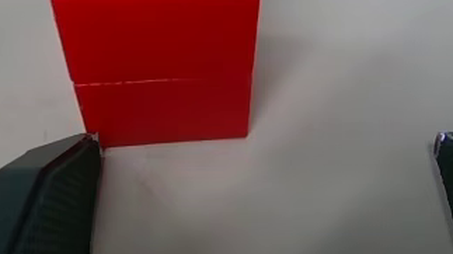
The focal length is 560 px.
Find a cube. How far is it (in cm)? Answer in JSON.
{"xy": [157, 11], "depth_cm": 8.4}
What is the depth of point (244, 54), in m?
0.090
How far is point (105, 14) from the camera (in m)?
0.084
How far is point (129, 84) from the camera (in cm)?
9.3
